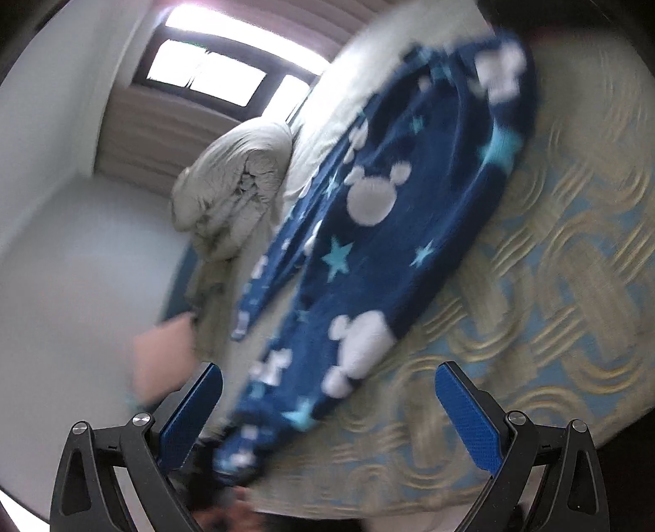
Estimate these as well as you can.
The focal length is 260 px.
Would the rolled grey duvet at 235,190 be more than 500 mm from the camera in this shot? yes
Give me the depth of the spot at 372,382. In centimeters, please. about 19.3 cm
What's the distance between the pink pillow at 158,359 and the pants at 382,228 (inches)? about 49.1 in
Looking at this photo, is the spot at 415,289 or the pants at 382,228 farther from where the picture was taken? the pants at 382,228
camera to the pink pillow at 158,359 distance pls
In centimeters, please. about 101.0 cm
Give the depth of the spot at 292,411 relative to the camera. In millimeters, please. about 252 mm
